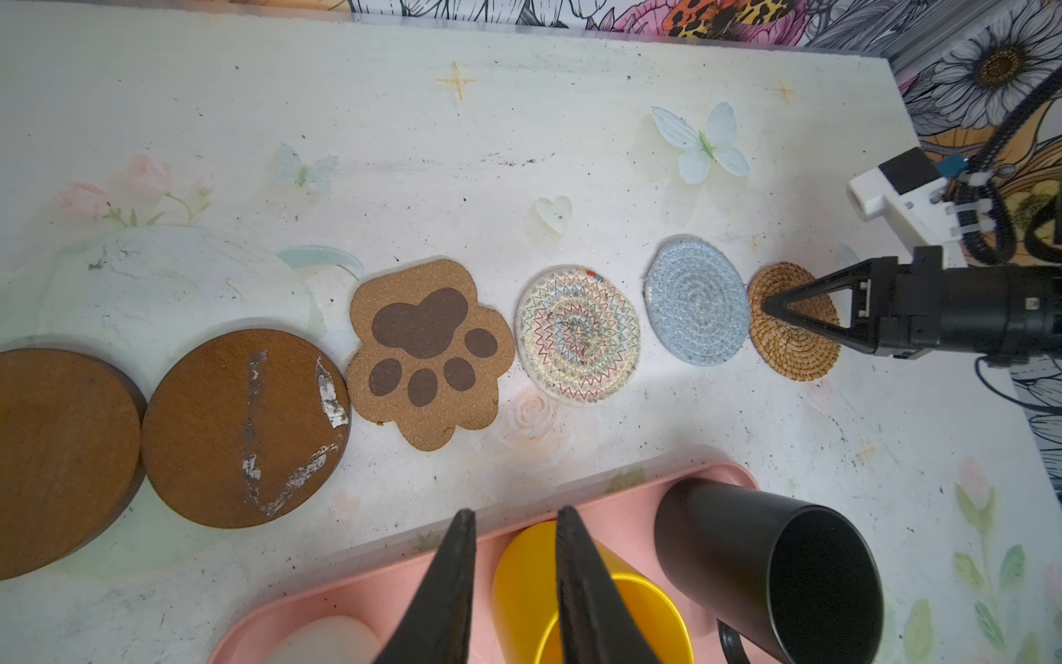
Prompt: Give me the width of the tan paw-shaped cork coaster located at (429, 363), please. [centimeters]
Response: 11.6

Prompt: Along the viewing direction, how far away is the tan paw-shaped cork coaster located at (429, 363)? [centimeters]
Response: 26.3

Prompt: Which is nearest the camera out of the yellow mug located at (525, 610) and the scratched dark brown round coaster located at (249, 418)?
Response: yellow mug

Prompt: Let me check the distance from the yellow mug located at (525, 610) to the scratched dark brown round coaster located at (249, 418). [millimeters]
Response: 188

